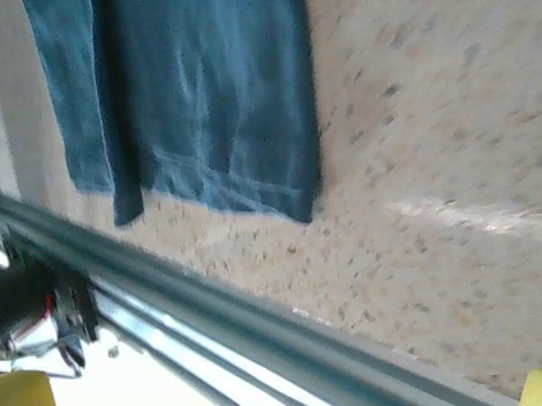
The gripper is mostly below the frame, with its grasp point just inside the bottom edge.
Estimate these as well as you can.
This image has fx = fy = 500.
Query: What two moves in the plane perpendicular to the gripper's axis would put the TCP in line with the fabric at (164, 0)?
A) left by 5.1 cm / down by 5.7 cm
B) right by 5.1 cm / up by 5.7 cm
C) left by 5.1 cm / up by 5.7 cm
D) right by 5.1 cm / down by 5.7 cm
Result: C) left by 5.1 cm / up by 5.7 cm
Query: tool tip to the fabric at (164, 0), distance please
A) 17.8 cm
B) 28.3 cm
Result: A) 17.8 cm
